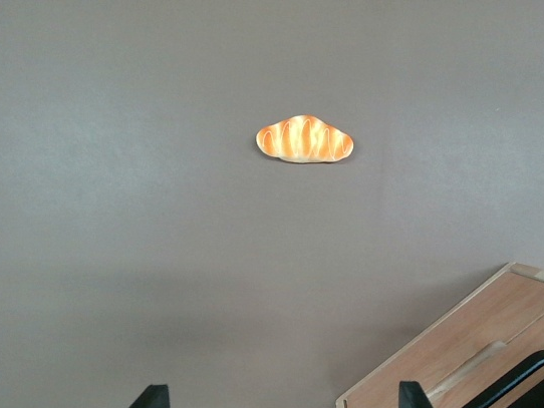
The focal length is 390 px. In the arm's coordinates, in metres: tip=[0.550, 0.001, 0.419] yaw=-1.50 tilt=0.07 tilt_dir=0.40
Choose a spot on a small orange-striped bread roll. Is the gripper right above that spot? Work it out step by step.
Small orange-striped bread roll: at (301, 139)
Spot straight below the gripper: (306, 254)
Gap right in the picture ≈ -0.005 m
Gap up in the picture ≈ 0.160 m
Picture right, in the arm's axes = (cos(yaw), sin(yaw)) = (cos(-1.50), sin(-1.50)) = (0.071, -0.997)
Picture up, in the arm's axes = (-sin(yaw), cos(yaw)) = (0.997, 0.071)
Move = gap right * picture right + gap up * picture up = -0.005 * (0.071, -0.997) + 0.160 * (0.997, 0.071) = (0.159, 0.016) m
Target = tip + move = (0.550, 0.001) + (0.159, 0.016) = (0.709, 0.017) m
Length of the move = sqrt(0.159^2 + 0.016^2) = 0.160 m
Lined up (within 0.02 m)? 0.160 >= 0.02, so no
